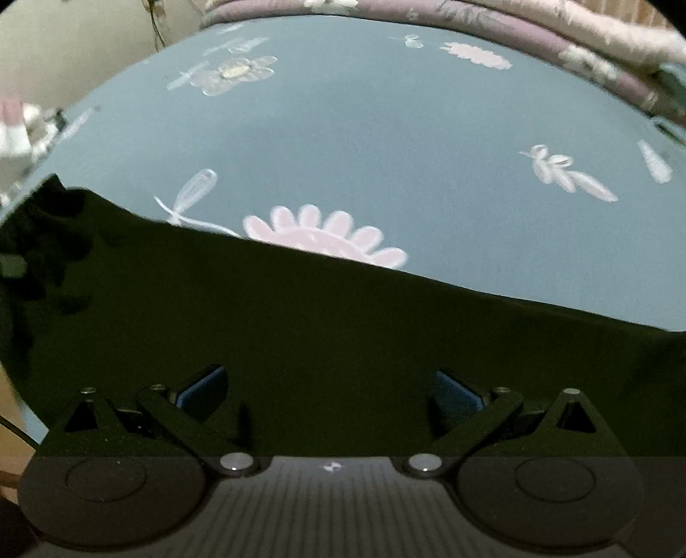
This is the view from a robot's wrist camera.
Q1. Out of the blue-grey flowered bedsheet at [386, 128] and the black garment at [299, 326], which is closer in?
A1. black garment

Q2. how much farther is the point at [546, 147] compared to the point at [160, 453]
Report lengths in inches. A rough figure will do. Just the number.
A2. 9

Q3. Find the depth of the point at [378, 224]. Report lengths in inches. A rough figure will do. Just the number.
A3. 10

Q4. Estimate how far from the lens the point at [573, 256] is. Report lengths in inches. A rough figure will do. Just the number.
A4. 8

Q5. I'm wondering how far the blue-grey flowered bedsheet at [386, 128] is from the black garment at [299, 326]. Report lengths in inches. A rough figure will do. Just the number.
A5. 10

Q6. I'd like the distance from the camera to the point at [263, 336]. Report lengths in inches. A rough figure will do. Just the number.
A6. 7

